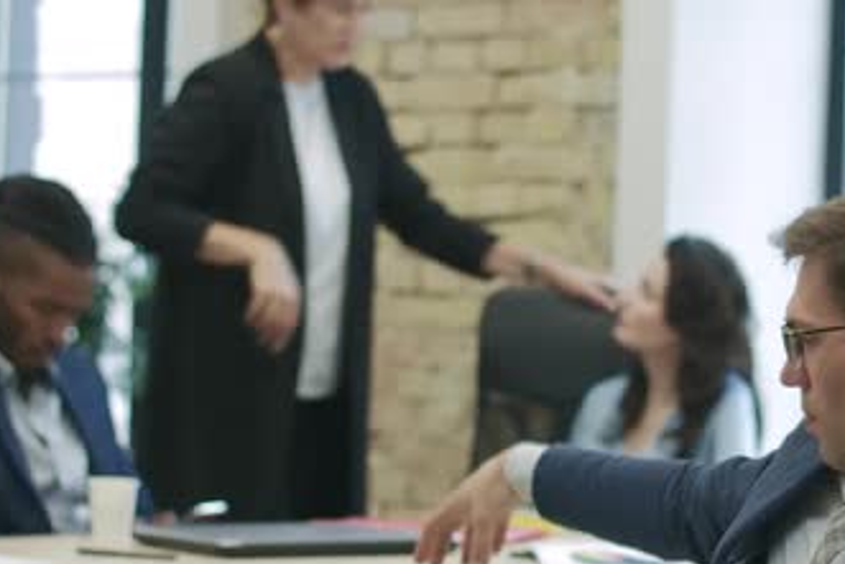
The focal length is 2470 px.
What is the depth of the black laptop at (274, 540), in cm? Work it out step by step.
Edges: (137, 540), (417, 536)
Real size ~ 36.9 cm
Apparent size = sqrt((417 - 137)**2 + (540 - 536)**2) = 280 px
Depth = focal length * real size / apparent size = 2470 * 36.9 / 280 = 325.5 cm
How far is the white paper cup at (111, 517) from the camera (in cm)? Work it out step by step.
Edges: (114, 476), (114, 549)
Real size ~ 9.5 cm
Apparent size = 549 - 476 = 73 px
Depth = focal length * real size / apparent size = 2470 * 9.5 / 73 = 321.4 cm
